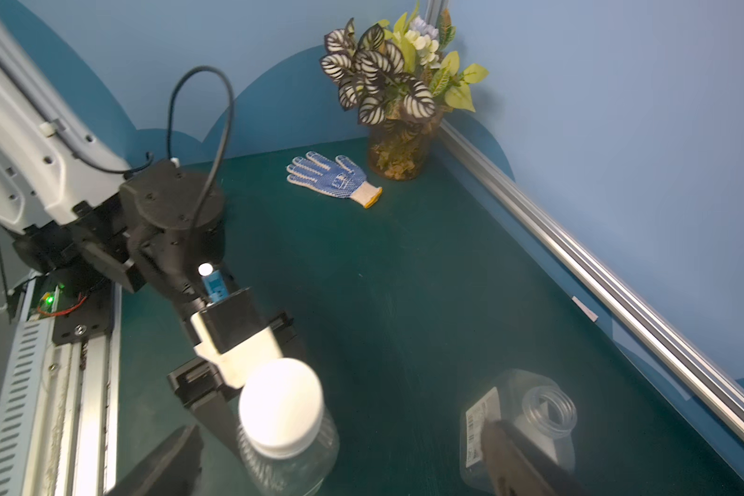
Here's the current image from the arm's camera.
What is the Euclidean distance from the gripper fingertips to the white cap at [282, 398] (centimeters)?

about 6.0 centimeters

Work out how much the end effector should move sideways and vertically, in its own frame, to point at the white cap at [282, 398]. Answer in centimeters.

3.1 centimeters left / 2.8 centimeters down

